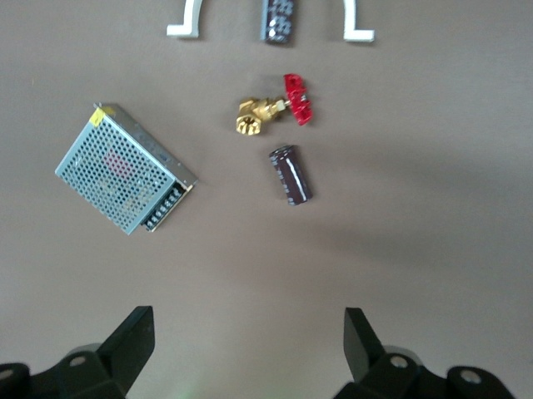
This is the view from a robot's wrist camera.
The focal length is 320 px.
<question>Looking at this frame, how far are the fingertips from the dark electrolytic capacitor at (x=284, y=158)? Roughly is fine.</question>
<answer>roughly 21 centimeters</answer>
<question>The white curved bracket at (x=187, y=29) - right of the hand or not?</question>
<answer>no</answer>
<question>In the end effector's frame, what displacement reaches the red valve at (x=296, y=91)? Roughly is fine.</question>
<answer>4 centimeters to the right / 15 centimeters up / 15 centimeters forward</answer>
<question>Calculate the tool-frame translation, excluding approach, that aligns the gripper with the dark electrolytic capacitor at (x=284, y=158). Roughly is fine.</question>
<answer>3 centimeters to the right / 9 centimeters up</answer>
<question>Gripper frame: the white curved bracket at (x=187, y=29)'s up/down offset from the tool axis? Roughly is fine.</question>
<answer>22 centimeters up</answer>
